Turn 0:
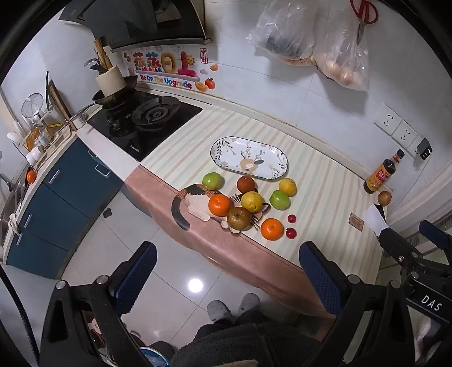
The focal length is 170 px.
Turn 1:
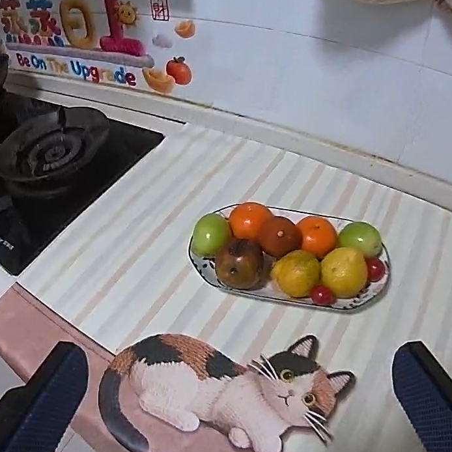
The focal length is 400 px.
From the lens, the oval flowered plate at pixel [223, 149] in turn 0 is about 631 mm away.
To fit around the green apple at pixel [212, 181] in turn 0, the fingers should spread 63 mm.
